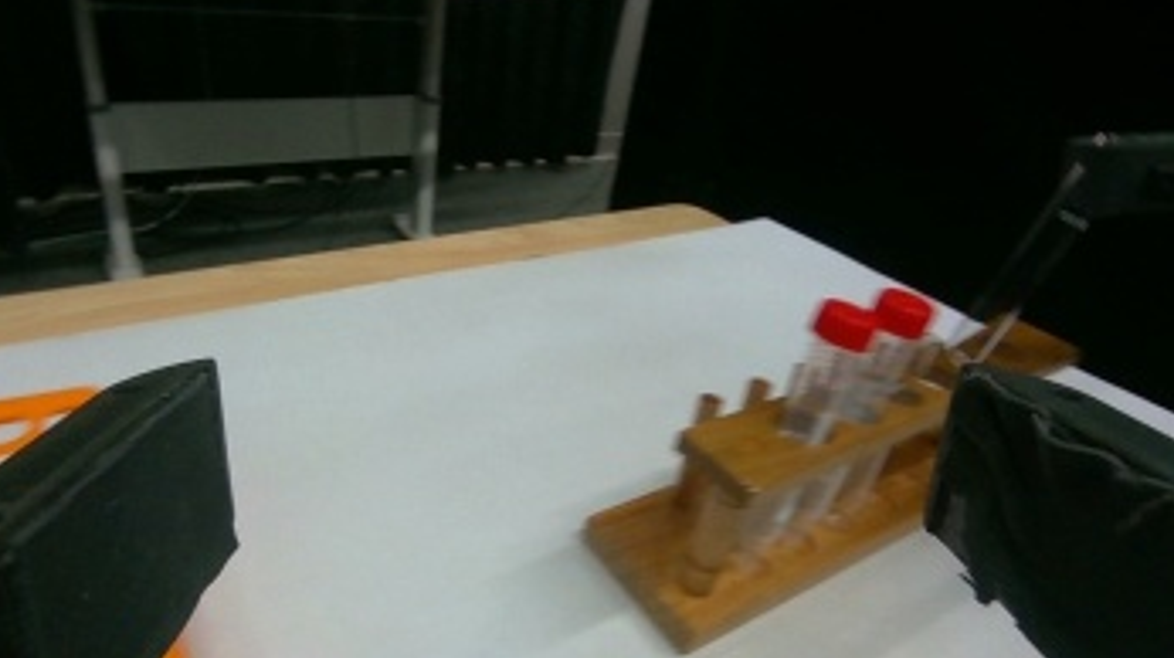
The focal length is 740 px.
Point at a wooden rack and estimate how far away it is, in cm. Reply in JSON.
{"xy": [707, 585], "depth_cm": 28.4}
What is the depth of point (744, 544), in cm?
28.3
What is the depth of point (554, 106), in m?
2.62
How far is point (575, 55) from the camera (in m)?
2.56
